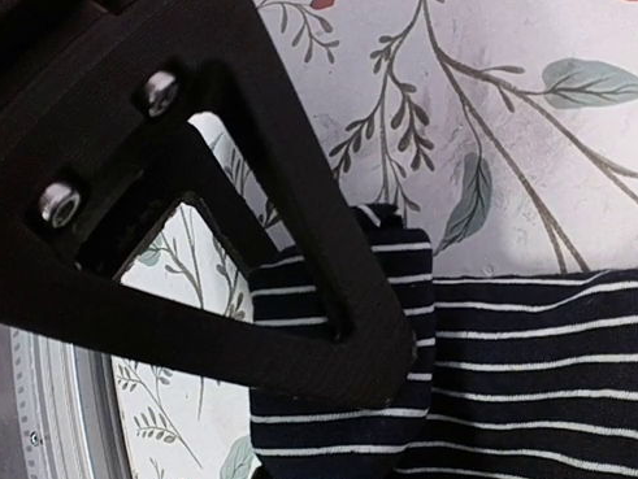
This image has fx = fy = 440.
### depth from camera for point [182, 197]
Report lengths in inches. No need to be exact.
4

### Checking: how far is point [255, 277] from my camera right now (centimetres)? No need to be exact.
9

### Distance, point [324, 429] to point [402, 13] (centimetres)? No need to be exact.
12

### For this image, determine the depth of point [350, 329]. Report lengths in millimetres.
76

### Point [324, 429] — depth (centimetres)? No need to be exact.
8

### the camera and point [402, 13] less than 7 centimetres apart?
nope

